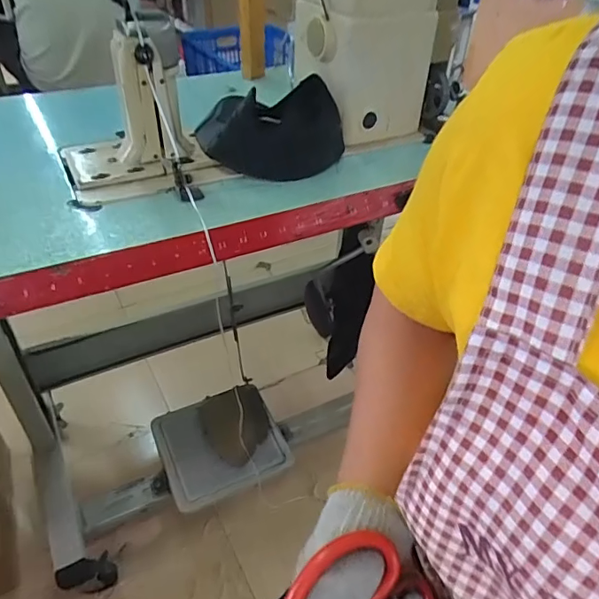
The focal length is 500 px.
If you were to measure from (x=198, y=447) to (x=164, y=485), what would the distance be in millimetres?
112

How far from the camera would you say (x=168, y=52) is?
0.627m

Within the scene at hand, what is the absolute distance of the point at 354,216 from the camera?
64.2 cm

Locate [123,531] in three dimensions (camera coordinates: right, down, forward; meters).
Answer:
(-0.356, 0.469, 1.018)

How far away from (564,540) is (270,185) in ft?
1.707

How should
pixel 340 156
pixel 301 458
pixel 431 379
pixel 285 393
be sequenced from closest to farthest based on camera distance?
pixel 431 379
pixel 340 156
pixel 301 458
pixel 285 393

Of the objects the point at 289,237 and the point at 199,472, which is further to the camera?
the point at 199,472

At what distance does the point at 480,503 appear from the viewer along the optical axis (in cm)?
22.0

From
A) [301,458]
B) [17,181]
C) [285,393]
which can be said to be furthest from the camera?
[285,393]

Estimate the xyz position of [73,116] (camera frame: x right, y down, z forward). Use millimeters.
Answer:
(-411, -334, 918)

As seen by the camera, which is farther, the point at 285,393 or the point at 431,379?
the point at 285,393

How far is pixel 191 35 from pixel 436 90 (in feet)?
4.886

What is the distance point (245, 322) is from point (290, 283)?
5.72 inches

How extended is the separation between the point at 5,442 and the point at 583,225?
1.211 meters

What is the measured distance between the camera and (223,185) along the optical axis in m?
0.628

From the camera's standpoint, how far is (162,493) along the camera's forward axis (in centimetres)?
104.9

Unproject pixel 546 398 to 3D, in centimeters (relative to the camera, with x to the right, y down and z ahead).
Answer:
(9.7, 3.9, 19.7)

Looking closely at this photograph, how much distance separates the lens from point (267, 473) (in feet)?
3.474

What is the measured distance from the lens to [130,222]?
55.0 centimetres

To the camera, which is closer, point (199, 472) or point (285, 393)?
point (199, 472)

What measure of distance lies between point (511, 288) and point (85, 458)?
4.011 ft

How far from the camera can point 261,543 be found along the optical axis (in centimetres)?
104.3

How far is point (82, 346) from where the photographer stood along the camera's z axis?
3.427 ft
